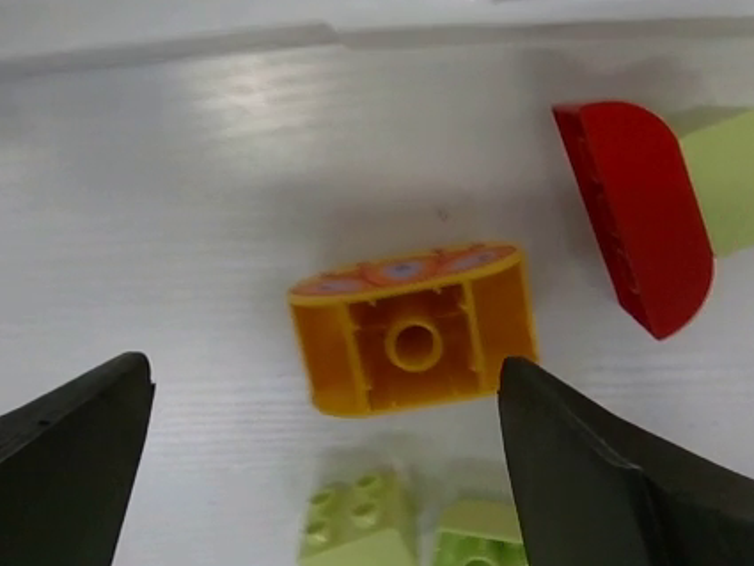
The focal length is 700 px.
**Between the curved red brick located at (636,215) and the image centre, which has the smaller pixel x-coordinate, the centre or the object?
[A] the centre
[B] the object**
A

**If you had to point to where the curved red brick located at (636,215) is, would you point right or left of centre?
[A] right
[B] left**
A

